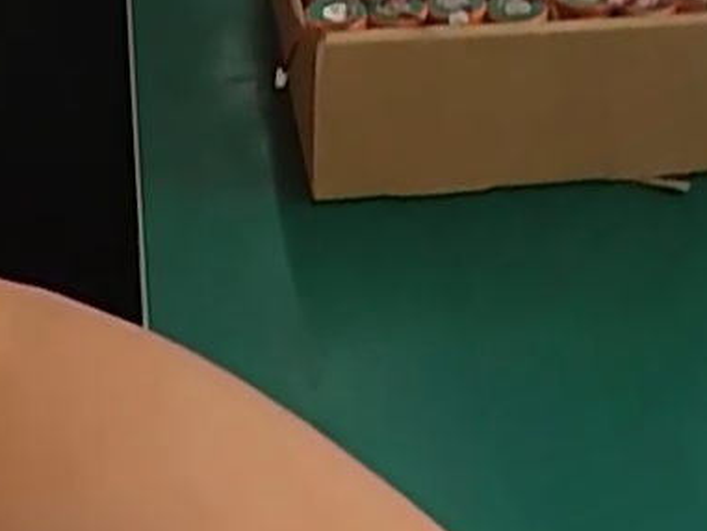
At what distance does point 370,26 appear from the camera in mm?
400

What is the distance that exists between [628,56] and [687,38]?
0.82 inches

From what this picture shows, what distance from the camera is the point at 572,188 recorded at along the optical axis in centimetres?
45.6

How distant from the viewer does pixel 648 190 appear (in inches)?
17.91

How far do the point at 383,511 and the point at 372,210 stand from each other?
16.6cm

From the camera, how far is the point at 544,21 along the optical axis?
0.407 metres

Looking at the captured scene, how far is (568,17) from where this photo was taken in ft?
1.346

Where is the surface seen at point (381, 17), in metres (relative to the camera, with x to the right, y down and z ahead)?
(0.009, -0.082, 0.401)

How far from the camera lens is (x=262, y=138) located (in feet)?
1.546

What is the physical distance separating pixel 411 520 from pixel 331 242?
0.180 metres

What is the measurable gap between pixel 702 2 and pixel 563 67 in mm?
53

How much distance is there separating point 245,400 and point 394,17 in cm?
14.9

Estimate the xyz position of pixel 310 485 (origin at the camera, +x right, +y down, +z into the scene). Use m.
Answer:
(-0.011, 0.056, 0.310)

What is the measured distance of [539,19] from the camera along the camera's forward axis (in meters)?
0.406

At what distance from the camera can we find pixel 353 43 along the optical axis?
40.0 cm

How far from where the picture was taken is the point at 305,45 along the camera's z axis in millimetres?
390

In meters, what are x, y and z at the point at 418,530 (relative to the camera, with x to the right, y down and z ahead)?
(0.016, 0.066, 0.303)
